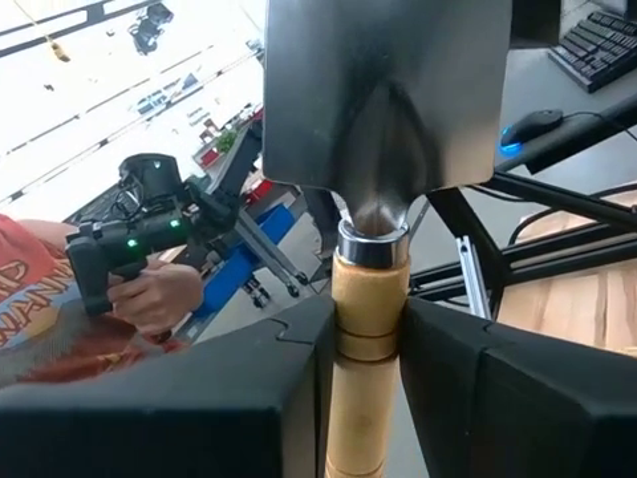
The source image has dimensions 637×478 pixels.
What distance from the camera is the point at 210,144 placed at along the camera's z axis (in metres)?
4.327

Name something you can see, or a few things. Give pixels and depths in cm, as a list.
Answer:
- trowel (373,199): 8.5 cm

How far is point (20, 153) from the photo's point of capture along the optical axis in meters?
3.337

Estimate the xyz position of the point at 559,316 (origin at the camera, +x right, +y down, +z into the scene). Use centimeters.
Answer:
(30.4, 9.8, 53.4)

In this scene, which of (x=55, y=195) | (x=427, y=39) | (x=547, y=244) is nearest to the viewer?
(x=427, y=39)

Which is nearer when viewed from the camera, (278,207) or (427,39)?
(427,39)

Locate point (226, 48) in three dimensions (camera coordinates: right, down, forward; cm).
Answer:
(-99.0, -204.7, 462.9)

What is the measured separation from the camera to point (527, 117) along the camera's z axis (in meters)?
0.825

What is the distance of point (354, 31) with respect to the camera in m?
0.076

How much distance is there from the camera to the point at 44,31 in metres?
3.509

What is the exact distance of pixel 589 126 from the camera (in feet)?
2.386

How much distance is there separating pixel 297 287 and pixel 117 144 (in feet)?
6.653

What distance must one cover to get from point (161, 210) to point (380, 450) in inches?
14.83

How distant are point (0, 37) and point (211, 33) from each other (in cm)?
190.0

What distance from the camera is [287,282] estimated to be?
3.630 m

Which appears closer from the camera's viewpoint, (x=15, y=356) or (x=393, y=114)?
(x=393, y=114)

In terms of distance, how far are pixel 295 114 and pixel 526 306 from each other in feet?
1.945

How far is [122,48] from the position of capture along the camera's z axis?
3.944 metres
